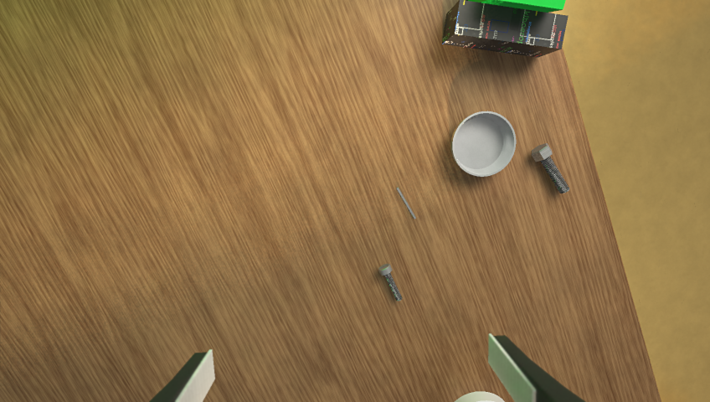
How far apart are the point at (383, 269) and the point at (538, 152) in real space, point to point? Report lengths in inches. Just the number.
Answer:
9
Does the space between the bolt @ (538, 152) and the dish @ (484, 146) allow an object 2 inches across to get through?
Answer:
no
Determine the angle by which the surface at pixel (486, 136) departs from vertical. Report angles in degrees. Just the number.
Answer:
90
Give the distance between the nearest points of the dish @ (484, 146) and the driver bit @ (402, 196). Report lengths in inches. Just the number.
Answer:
3
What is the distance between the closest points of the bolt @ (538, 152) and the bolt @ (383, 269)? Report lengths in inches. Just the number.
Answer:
8
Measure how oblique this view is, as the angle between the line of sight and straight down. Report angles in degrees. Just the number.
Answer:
11
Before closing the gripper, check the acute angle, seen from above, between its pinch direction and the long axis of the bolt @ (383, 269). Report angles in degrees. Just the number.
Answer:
68
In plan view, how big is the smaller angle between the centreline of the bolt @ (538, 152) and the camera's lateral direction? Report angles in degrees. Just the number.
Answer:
54
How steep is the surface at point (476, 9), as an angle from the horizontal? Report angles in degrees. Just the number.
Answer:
0
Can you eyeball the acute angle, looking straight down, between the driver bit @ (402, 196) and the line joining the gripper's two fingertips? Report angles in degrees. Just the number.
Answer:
61
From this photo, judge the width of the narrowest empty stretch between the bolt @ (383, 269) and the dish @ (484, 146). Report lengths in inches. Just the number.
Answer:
5
